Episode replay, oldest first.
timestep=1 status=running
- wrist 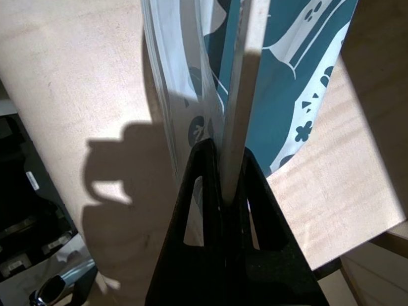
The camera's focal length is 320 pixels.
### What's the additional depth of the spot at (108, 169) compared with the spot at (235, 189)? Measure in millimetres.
92 millimeters.

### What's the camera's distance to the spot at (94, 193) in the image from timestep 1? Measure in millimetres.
194 millimeters.

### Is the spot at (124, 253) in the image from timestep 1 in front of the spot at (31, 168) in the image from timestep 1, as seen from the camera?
Yes.

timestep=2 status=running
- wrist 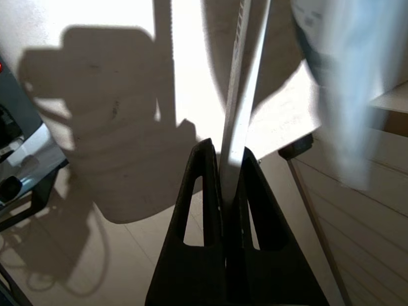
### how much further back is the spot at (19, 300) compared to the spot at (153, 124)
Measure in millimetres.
164 millimeters.

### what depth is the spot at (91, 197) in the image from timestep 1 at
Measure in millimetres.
194 millimeters.

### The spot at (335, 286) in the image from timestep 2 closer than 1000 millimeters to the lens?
No.

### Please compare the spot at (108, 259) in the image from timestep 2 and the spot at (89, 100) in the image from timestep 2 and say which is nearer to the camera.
The spot at (89, 100) in the image from timestep 2.

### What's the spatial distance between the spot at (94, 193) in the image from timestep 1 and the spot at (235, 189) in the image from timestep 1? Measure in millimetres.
121 millimeters.

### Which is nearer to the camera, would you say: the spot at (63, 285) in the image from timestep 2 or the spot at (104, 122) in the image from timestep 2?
The spot at (104, 122) in the image from timestep 2.

